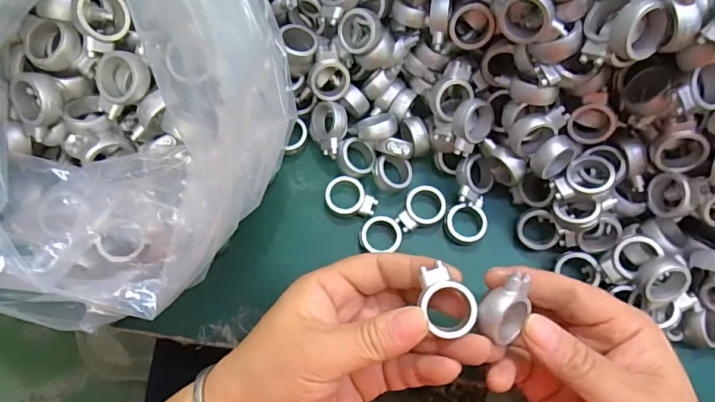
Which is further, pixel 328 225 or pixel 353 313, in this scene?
pixel 328 225

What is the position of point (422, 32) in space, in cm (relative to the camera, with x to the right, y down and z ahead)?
(4.0, -10.4, 29.2)

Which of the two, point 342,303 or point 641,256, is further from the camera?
point 641,256

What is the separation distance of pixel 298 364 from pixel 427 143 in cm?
16.6

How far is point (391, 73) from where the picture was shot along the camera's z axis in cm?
30.3

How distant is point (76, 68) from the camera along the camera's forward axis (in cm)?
24.2

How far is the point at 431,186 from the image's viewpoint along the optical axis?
311mm

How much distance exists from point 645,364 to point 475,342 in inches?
3.14

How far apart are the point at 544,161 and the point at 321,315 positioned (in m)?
0.15

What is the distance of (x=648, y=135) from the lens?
0.27 metres

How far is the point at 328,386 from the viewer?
0.682ft

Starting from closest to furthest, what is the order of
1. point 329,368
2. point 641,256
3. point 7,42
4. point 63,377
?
1. point 329,368
2. point 7,42
3. point 641,256
4. point 63,377

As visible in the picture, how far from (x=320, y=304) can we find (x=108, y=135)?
0.463ft

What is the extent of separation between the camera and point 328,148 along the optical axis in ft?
1.01

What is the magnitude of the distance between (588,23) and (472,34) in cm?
7.0

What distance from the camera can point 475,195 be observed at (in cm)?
30.1

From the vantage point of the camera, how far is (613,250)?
0.911 feet

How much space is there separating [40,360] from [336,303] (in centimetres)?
101.8

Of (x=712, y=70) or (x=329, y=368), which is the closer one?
(x=329, y=368)

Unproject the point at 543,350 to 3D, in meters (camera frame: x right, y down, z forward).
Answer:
(0.085, 0.068, 0.216)

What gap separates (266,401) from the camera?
20.8cm

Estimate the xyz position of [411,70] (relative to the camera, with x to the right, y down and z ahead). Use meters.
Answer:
(0.036, -0.086, 0.308)

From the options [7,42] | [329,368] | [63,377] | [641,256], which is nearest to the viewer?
[329,368]
